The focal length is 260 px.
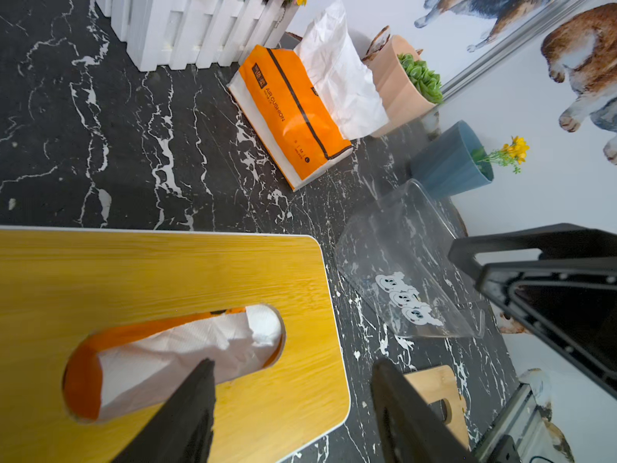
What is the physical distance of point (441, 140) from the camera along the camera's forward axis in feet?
1.784

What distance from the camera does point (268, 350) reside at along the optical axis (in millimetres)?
170

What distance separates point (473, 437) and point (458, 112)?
721mm

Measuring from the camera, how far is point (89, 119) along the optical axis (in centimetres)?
22.3

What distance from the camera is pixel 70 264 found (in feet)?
0.379

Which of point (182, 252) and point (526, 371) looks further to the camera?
point (526, 371)

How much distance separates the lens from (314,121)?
30.8 cm

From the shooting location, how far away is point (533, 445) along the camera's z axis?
530mm

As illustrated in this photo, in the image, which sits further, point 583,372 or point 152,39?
point 152,39

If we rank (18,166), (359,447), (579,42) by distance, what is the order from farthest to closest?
(579,42), (359,447), (18,166)

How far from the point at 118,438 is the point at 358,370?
27.4 centimetres

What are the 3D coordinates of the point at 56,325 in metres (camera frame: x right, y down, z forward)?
(-0.108, 0.038, 0.107)

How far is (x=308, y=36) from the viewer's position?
0.293 m

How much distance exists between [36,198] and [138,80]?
15.1 centimetres

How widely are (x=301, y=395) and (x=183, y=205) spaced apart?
19.2cm

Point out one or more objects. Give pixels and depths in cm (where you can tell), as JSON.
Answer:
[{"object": "tissue box", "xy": [137, 273], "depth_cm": 13.1}, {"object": "clear plastic case", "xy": [407, 273]}]

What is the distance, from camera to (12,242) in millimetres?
106

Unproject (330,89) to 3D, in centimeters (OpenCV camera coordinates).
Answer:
(2.7, -16.3, 31.4)
